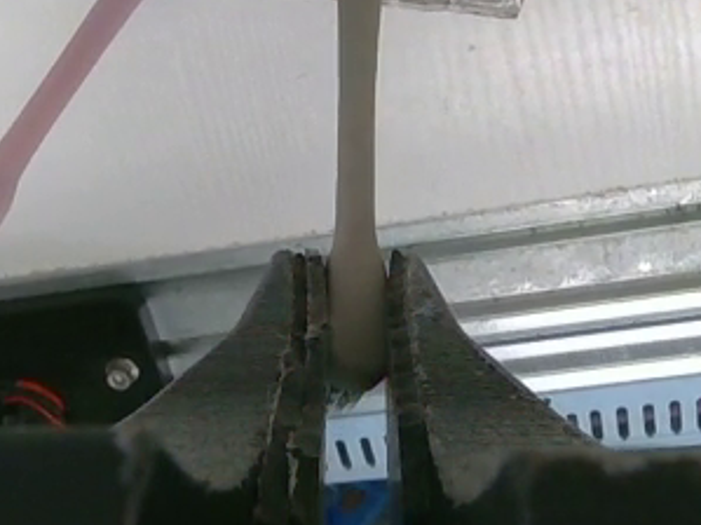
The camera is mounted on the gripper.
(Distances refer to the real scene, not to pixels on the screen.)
### I'm wondering how far point column 582, row 216 is from point column 596, row 55. No need to be exact.
Roughly 65 mm.

### Any idea how far point column 451, row 71 is from point column 409, row 207? No need to be exact.
Roughly 56 mm.

### camera distance: point column 451, row 71 less than point column 97, row 331? Answer yes or no.
Yes.

### So how far is point column 561, row 12 from point column 55, row 193? No need to be exact.
Roughly 201 mm.

